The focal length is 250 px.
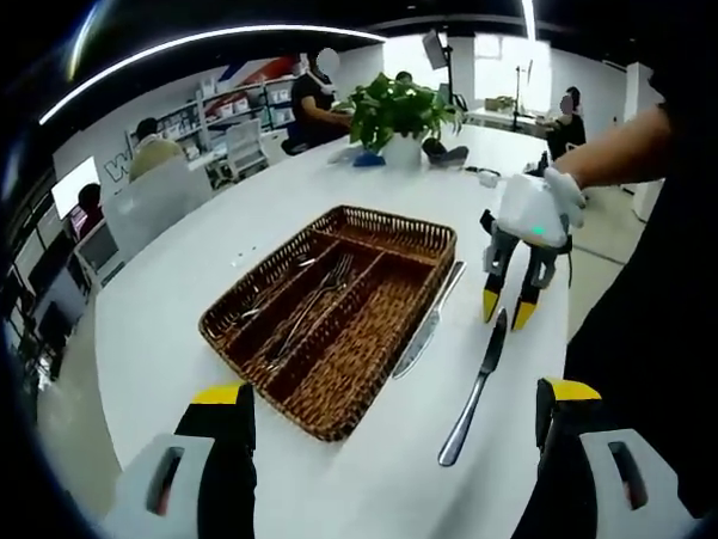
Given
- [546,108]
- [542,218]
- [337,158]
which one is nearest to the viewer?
[542,218]

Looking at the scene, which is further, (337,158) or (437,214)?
(337,158)

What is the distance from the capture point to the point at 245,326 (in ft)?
0.959

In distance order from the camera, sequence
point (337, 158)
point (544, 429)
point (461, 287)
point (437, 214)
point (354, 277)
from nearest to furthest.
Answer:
point (544, 429) → point (461, 287) → point (354, 277) → point (437, 214) → point (337, 158)

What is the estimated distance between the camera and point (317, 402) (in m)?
0.249

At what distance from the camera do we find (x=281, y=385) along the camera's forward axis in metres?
0.246

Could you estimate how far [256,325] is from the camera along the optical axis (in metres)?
0.307

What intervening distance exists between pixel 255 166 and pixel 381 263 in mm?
2655

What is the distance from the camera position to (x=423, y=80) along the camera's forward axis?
4048 mm

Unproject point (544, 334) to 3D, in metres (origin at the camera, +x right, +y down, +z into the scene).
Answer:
(0.246, 0.086, 0.263)

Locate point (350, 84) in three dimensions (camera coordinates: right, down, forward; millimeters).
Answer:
(-324, -4346, 4770)

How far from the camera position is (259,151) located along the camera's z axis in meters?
2.420

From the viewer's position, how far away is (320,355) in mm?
294

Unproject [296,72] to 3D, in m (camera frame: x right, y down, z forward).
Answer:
(-1.466, -4.216, 4.082)

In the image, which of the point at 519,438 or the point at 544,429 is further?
the point at 519,438

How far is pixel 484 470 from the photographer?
16.2cm

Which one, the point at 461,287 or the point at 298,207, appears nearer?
the point at 461,287

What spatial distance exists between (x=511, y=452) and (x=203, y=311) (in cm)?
50.1

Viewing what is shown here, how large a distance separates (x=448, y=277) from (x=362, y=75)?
6089 millimetres

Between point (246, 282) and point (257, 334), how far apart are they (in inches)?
3.88

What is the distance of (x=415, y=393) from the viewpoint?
24.4 cm

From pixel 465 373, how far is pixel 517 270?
0.713ft

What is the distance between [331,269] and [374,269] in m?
0.085
